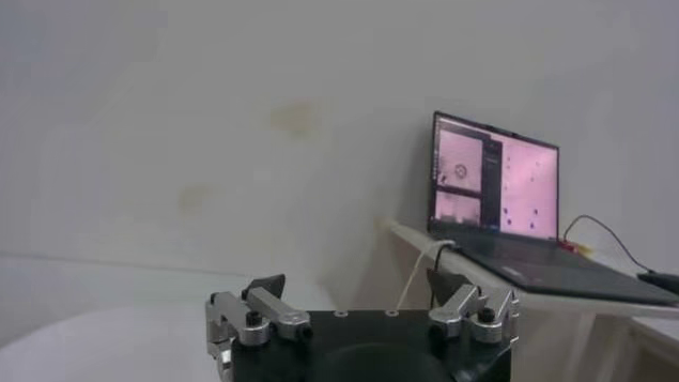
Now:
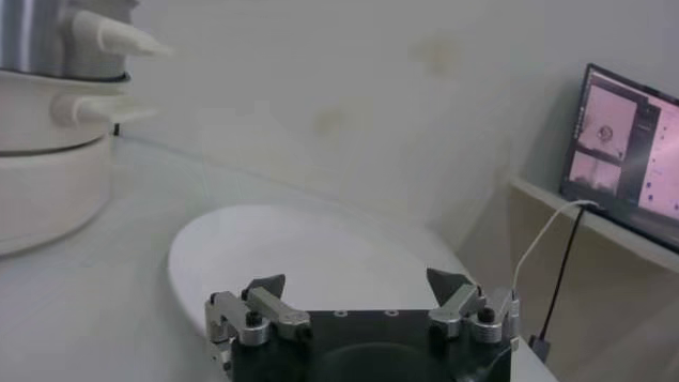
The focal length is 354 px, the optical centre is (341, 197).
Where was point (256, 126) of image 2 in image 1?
[113, 213]
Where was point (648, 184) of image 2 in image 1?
[505, 210]
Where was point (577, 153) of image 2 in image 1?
[439, 193]
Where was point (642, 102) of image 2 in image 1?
[486, 139]
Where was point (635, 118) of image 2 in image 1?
[483, 153]
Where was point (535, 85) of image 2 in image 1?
[393, 134]
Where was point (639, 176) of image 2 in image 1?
[496, 204]
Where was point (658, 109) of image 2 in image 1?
[500, 143]
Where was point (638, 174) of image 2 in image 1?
[495, 203]
